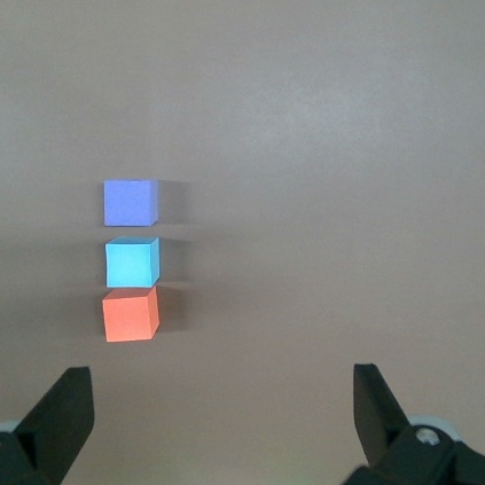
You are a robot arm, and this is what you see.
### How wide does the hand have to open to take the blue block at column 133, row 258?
About 70 millimeters

